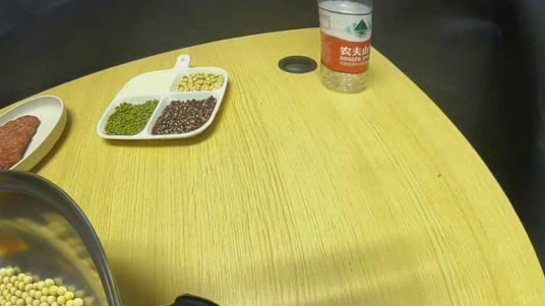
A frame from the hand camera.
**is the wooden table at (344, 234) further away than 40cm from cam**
No.

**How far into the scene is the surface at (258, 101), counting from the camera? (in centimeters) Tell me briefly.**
Depth: 40.9cm.

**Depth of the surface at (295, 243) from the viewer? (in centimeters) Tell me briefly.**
Roughly 25.8cm.

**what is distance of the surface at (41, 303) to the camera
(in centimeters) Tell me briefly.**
Approximately 15.1cm.

